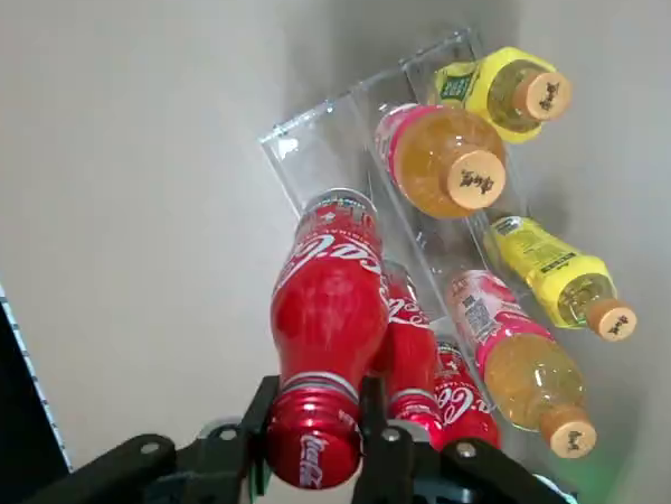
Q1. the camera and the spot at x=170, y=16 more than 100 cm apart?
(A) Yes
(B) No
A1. B

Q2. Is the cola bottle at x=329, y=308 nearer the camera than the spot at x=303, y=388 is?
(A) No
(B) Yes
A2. A

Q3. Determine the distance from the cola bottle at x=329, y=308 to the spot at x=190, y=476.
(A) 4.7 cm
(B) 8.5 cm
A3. B

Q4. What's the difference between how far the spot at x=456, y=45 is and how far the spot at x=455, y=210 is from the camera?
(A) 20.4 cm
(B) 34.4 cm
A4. A

